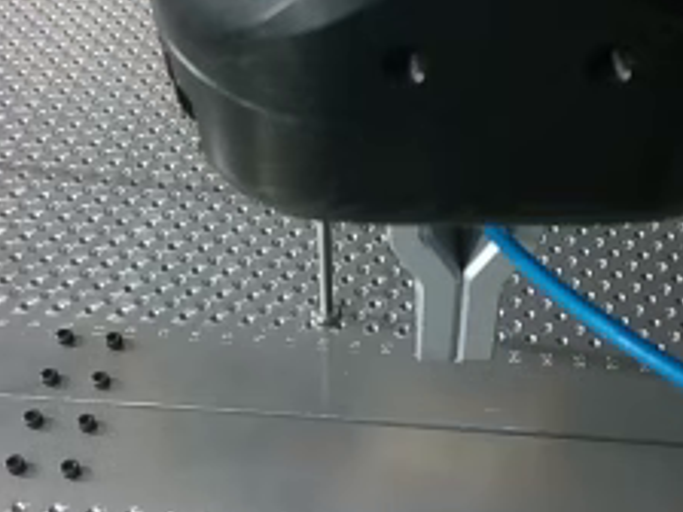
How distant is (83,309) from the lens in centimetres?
59.6

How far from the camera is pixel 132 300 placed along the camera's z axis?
601 millimetres

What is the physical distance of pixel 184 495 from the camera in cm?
50.4

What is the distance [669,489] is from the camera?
502mm

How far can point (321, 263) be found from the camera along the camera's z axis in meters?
0.55

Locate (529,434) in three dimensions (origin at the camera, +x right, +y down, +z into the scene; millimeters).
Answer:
(108, 103, 528)

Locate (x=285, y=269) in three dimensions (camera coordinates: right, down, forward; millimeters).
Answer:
(-37, 9, 618)

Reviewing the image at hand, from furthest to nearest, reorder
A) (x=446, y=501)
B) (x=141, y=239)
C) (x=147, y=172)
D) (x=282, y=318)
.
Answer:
(x=147, y=172), (x=141, y=239), (x=282, y=318), (x=446, y=501)

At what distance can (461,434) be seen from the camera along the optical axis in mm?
528

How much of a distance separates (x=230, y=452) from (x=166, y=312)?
4.52 inches

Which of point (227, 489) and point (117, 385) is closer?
point (227, 489)

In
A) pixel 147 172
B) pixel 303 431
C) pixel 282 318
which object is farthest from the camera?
pixel 147 172

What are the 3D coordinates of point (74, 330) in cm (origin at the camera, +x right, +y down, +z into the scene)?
(-16.5, 4.7, 58.3)

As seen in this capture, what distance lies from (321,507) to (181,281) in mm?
190

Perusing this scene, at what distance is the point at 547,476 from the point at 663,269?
0.19 meters

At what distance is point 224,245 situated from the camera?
635 mm

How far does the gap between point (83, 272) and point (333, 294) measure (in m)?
0.17

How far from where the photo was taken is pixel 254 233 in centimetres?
64.2

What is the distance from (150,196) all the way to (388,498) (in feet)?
0.96

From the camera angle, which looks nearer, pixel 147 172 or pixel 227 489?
pixel 227 489

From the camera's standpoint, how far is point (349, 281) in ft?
2.00

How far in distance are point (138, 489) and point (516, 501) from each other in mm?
206

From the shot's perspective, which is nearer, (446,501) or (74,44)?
(446,501)
